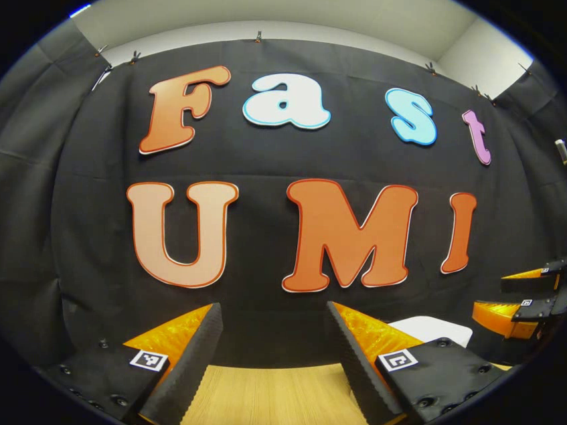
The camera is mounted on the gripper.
Input: How far does the camera sit from the spot at pixel x=434, y=175?
Output: Roughly 56 centimetres from the viewpoint.
Input: How far off is the spot at pixel x=187, y=207 from whoever took this picture?
Output: Around 54 centimetres.
Input: How far into the scene is the spot at pixel x=320, y=222, counting from the camera?
Output: 55 centimetres from the camera.
Input: Depth estimate for the spot at pixel x=268, y=106, please.
Output: Its depth is about 55 centimetres.
Input: How far into the scene is the spot at pixel x=140, y=204, counting from the camera?
Output: Somewhere near 53 centimetres.
Input: how far away is the spot at pixel x=206, y=77 from the camera in this shot
Output: Close to 54 centimetres.
Input: Tell me how far into the scene the spot at pixel x=168, y=172 sits, measured from the camera.
Output: Around 53 centimetres.
